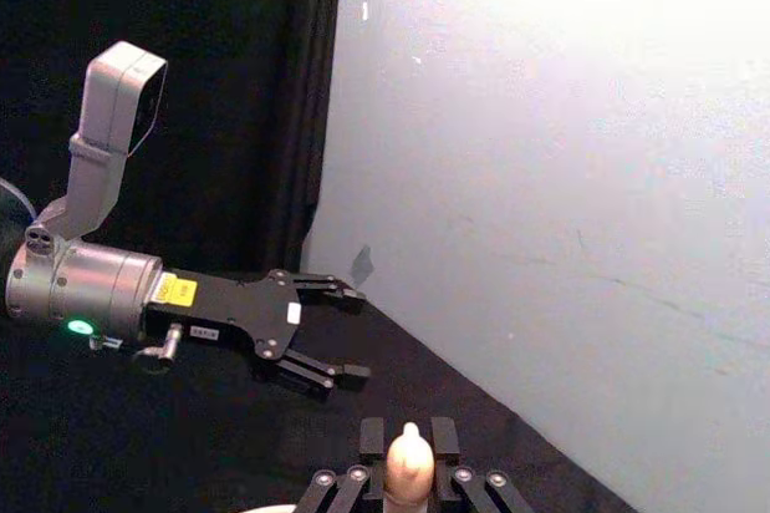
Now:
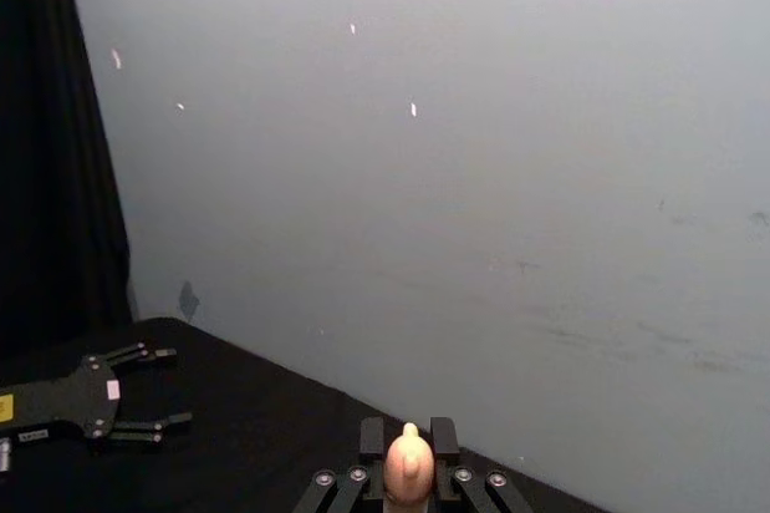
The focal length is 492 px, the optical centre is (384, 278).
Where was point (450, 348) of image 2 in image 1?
[699, 401]
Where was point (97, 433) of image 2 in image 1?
[267, 354]
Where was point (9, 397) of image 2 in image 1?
[193, 284]
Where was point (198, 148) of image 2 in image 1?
[423, 107]
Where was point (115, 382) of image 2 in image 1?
[297, 307]
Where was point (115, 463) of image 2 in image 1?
[261, 402]
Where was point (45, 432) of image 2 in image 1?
[216, 334]
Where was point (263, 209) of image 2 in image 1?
[479, 181]
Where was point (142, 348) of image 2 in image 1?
[331, 281]
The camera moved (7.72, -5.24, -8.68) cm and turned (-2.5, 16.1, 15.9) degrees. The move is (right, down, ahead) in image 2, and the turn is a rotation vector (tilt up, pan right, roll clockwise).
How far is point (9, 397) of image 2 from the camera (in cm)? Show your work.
Same point in image 1: (193, 284)
Lens distortion: small
Without the rotation = (193, 284) rotated by (2.5, -16.1, -15.9) degrees = (20, 344)
Disparity in y = 344 - 397 = -53 px
Pixels from centre = 344 - 278 = 66 px
Depth = (focal length × move down - pixels from centre × move ahead) / disparity = (492 × (-5.24) - 66 × (-8.68)) / (-53) = (-2578.08 - (-572.88)) / (-53) = -2005.2 / (-53) = 37.8 cm
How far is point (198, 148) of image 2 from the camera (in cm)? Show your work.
Same point in image 1: (423, 107)
Lens distortion: small
Without the rotation = (423, 107) rotated by (2.5, -16.1, -15.9) degrees = (230, 92)
Disparity in y = 92 - 148 = -56 px
Pixels from centre = 92 - 278 = -186 px
Depth = (focal length × move down - pixels from centre × move ahead) / disparity = (492 × (-5.24) - (-186) × (-8.68)) / (-56) = (-2578.08 - 1614.48) / (-56) = -4192.56 / (-56) = 74.9 cm
